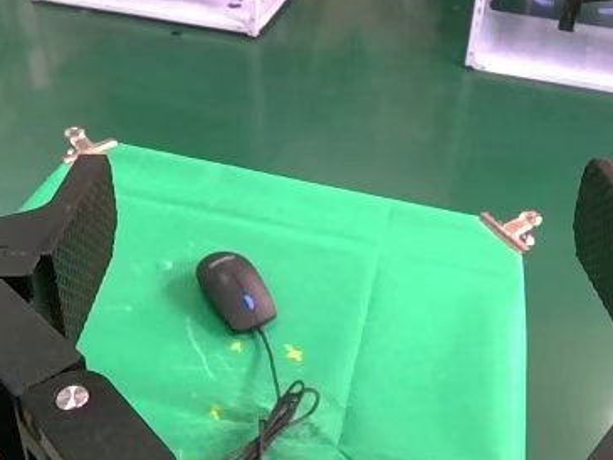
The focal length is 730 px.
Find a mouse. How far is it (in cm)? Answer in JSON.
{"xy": [232, 284], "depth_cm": 71.2}
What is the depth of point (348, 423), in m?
0.631
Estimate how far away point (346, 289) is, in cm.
76.1
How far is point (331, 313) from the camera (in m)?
0.735
